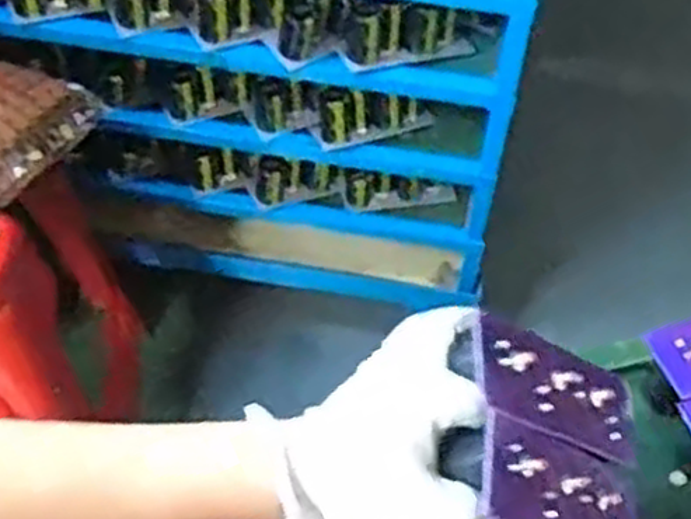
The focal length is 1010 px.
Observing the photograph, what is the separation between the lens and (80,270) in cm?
128.9

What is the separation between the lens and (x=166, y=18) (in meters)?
1.045

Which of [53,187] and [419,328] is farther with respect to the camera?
[53,187]

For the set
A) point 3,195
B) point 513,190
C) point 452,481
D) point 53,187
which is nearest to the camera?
point 452,481

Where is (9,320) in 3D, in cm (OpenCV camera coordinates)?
(-29.9, 5.5, 91.2)

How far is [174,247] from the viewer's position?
1.292 meters

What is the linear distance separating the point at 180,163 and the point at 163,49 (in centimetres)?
18.7

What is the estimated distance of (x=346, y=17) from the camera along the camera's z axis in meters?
1.015

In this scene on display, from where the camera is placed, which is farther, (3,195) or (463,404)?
(3,195)

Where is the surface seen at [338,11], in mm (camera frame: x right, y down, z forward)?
(-6, -244, 1012)

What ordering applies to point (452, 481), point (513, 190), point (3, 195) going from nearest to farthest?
point (452, 481) → point (3, 195) → point (513, 190)

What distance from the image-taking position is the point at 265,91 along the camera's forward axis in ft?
3.658

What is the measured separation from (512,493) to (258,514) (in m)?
0.125

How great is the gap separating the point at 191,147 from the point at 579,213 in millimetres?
610

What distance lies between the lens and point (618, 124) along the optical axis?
158.5 centimetres

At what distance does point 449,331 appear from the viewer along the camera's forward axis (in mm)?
524

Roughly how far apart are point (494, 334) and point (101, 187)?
81.9 centimetres

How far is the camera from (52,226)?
4.122 feet

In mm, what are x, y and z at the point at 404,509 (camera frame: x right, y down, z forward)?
(29, 125, 495)

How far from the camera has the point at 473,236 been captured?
47.28 inches

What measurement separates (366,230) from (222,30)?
0.329 m

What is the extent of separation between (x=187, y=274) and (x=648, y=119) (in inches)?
30.67
